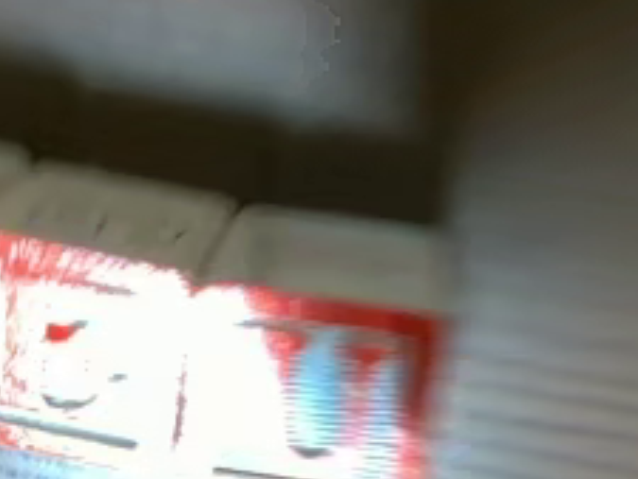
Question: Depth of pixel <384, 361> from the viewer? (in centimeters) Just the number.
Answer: 10.8

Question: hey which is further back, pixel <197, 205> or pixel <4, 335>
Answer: pixel <197, 205>

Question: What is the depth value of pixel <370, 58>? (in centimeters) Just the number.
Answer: 12.8

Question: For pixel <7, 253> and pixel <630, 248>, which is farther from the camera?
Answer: pixel <630, 248>

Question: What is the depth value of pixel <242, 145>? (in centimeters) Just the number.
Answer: 13.3

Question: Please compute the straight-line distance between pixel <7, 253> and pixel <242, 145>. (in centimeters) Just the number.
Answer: 3.9

